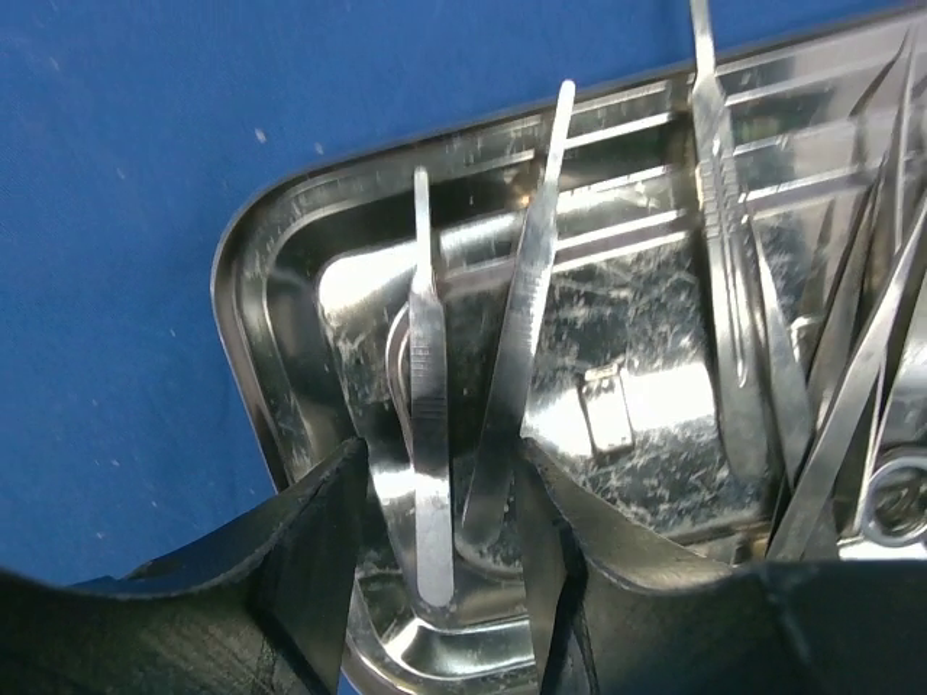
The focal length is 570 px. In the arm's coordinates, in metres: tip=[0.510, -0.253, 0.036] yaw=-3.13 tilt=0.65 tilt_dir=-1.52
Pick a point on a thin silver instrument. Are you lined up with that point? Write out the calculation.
Thin silver instrument: pixel (487, 498)
Going straight down, the gripper lands at: (444, 432)
Offset right in the picture: about 0.012 m
Offset up in the picture: about -0.020 m
Picture right, in the arm's axes = (cos(yaw), sin(yaw)) = (cos(-3.13), sin(-3.13)) = (-1.000, -0.012)
Picture up, in the arm's axes = (-sin(yaw), cos(yaw)) = (0.012, -1.000)
Move = offset right * picture right + offset up * picture up = 0.012 * (-1.000, -0.012) + (-0.020) * (0.012, -1.000) = (-0.012, 0.020) m
Target = tip + move = (0.510, -0.253) + (-0.012, 0.020) = (0.498, -0.233) m
Distance to move = sqrt((-0.012)^2 + 0.020^2) = 0.023 m
Lined up (within 0.02 m)? 0.023 >= 0.02, so no
